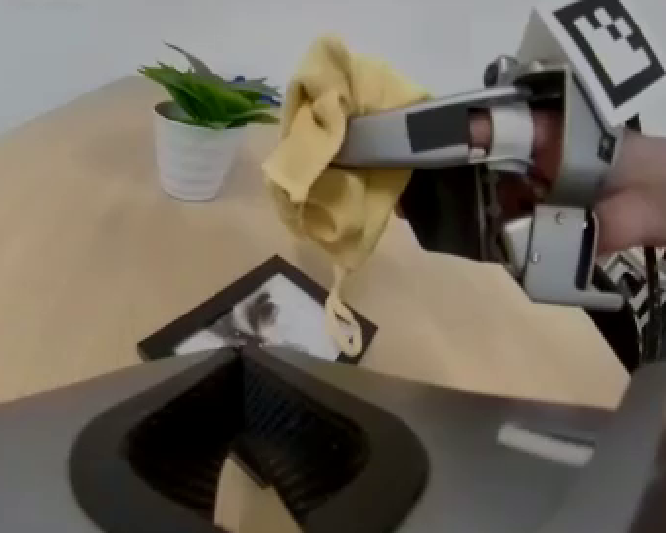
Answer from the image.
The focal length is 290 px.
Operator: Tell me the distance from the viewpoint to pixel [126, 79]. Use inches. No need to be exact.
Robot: Maybe 24 in.
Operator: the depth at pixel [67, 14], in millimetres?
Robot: The depth is 447 mm.
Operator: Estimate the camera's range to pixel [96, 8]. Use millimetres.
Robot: Estimated at 478 mm.
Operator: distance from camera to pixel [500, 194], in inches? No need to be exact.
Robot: Somewhere near 6 in.
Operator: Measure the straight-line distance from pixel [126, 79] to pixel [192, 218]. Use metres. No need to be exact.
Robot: Looks like 0.76 m.
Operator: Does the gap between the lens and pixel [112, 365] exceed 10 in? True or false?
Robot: False.
